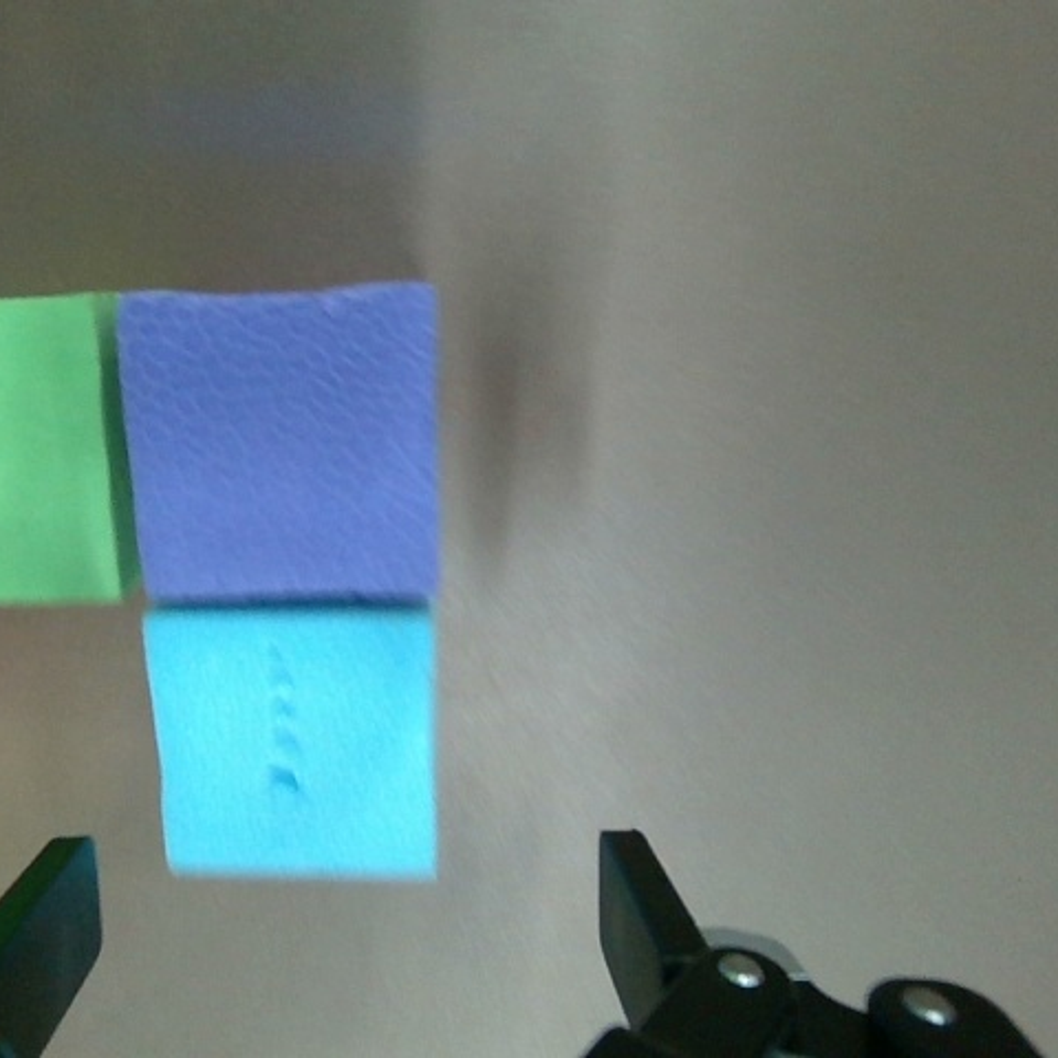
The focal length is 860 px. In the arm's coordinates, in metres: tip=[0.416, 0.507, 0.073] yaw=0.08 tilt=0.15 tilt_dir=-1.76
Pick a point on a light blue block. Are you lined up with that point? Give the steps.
Light blue block: at (296, 710)
Where the gripper would land: (356, 799)
Offset right in the picture ≈ -0.012 m
Offset up in the picture ≈ 0.021 m
Picture right, in the arm's axes = (cos(yaw), sin(yaw)) = (cos(0.08), sin(0.08)) = (0.997, 0.080)
Picture up, in the arm's axes = (-sin(yaw), cos(yaw)) = (-0.080, 0.997)
Move = offset right × picture right + offset up × picture up = -0.012 × (0.997, 0.080) + 0.021 × (-0.080, 0.997) = (-0.014, 0.020) m
Target = tip + move = (0.416, 0.507) + (-0.014, 0.020) = (0.402, 0.527) m
Distance to move = √((-0.014)² + 0.020²) = 0.024 m
Lined up (within 0.02 m)? 0.024 ≥ 0.02, so no
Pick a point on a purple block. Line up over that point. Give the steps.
Purple block: at (281, 408)
Where the gripper would land: (356, 799)
Offset right in the picture ≈ -0.011 m
Offset up in the picture ≈ 0.082 m
Picture right, in the arm's axes = (cos(yaw), sin(yaw)) = (cos(0.08), sin(0.08)) = (0.997, 0.080)
Picture up, in the arm's axes = (-sin(yaw), cos(yaw)) = (-0.080, 0.997)
Move = offset right × picture right + offset up × picture up = -0.011 × (0.997, 0.080) + 0.082 × (-0.080, 0.997) = (-0.018, 0.081) m
Target = tip + move = (0.416, 0.507) + (-0.018, 0.081) = (0.398, 0.588) m
Distance to move = √((-0.018)² + 0.081²) = 0.083 m
Lined up before the move (within 0.02 m)? 0.083 ≥ 0.02, so no
